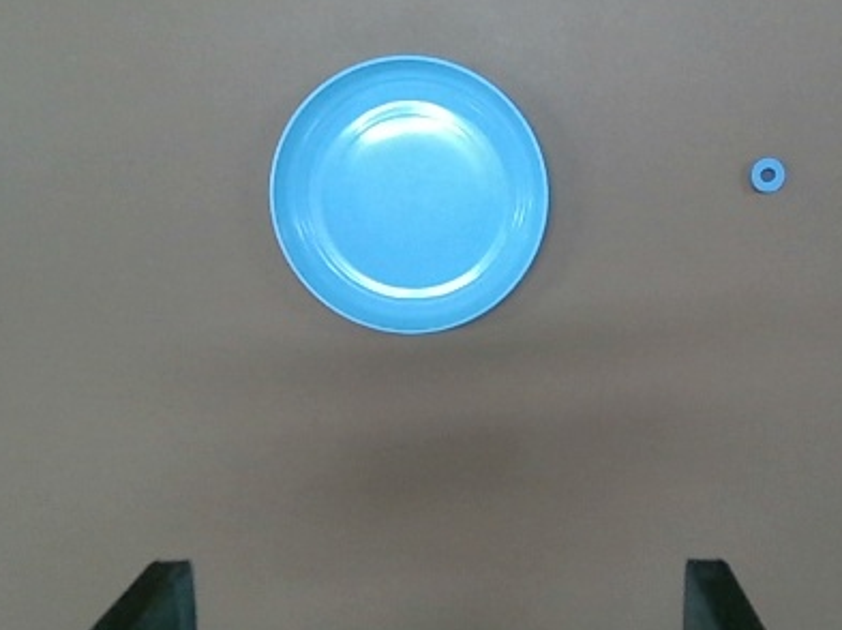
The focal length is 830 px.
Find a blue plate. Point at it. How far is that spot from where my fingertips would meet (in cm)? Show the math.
Where the fingertips would meet: at (442, 578), depth ~ 16.4 cm
Blue plate: at (410, 191), depth ~ 60.8 cm
Ahead = object depth - fingertip depth = 60.8 - 16.4 = 44.4 cm
Right of the fingertips ~ -5.2 cm
Down from the fingertips ~ -11.5 cm
Total distance = sqrt(ahead**2 + right**2 + down**2) = sqrt(44.4**2 + (-5.2)**2 + (-11.5)**2) = 46.2 cm
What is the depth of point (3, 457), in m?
0.64
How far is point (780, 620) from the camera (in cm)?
66.3
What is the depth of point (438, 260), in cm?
61.5
